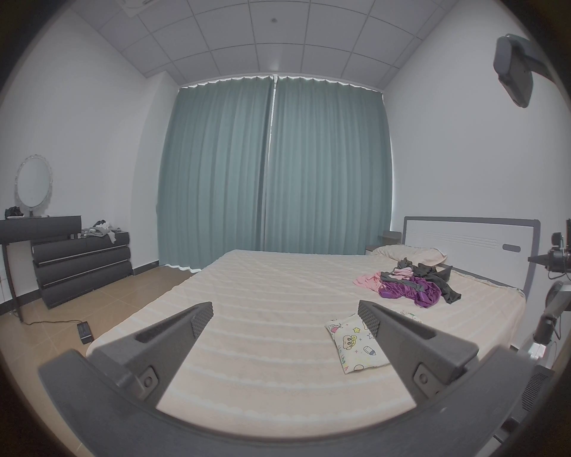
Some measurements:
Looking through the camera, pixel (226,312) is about 0.51 m away.
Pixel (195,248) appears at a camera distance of 1.93 m.
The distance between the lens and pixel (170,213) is 1.86 m.
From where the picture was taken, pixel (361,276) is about 0.87 m away.
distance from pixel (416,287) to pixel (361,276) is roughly 0.33 m
